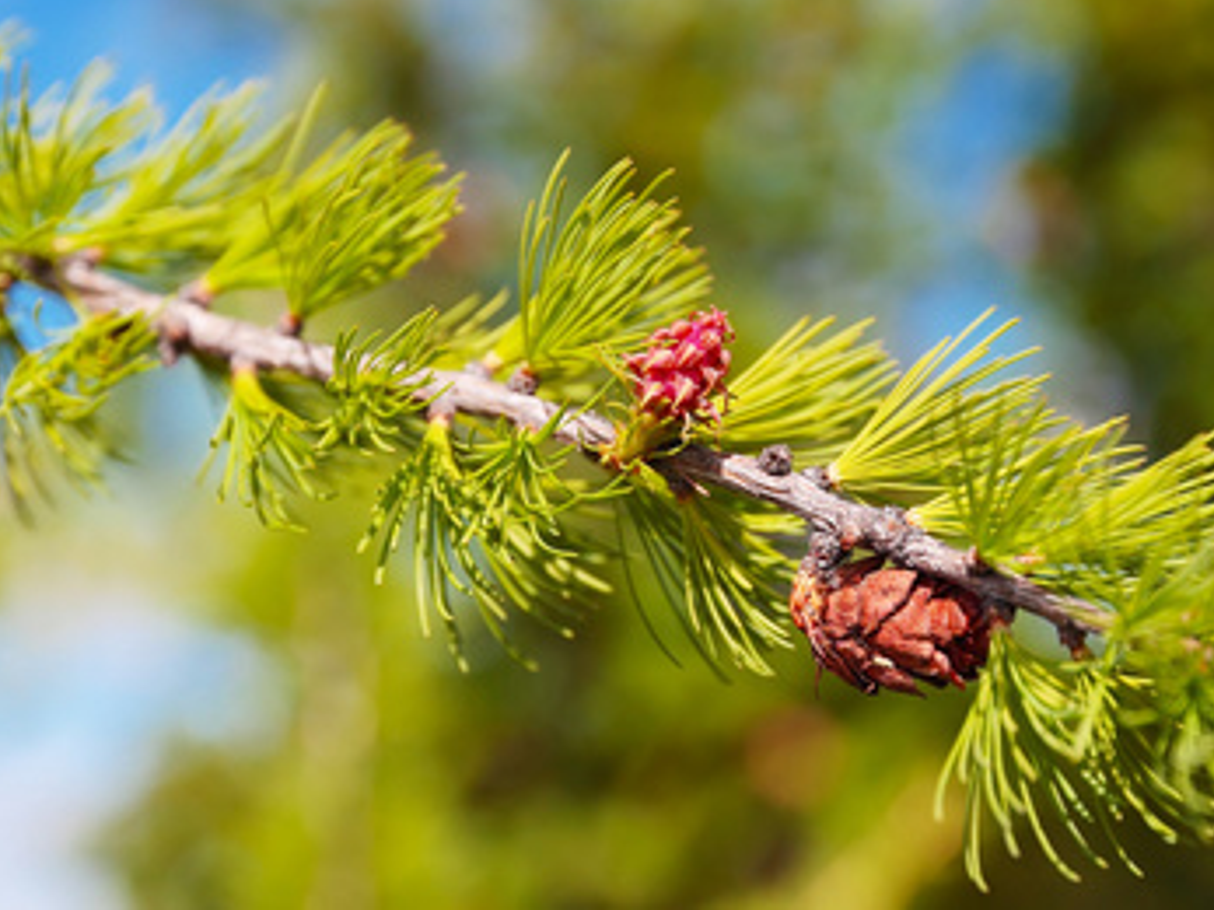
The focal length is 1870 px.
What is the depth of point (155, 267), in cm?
28.6
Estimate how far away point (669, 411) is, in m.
0.217
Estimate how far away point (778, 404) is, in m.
0.237
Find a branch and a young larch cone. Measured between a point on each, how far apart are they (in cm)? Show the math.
Branch: pixel (586, 435), depth ≈ 22.5 cm
Young larch cone: pixel (890, 628), depth ≈ 20.4 cm
Offset in the image plane ≈ 4.0 cm
Depth offset = 22.5 − 20.4 = 2.1 cm
Straight-line distance = √(offset in the image plane² + depth offset²) = √(4.0² + 2.1²) = 4.5 cm
